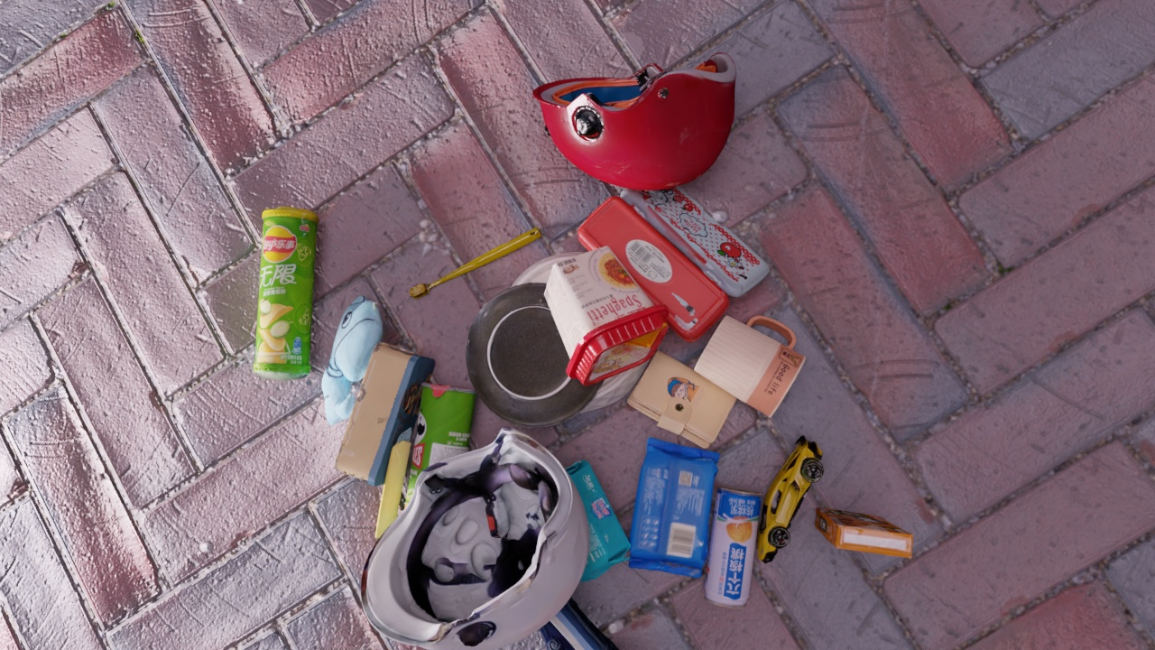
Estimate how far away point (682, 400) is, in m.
0.998
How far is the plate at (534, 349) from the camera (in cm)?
100.6
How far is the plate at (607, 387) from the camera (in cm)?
103.8
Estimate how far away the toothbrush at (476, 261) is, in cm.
107.9
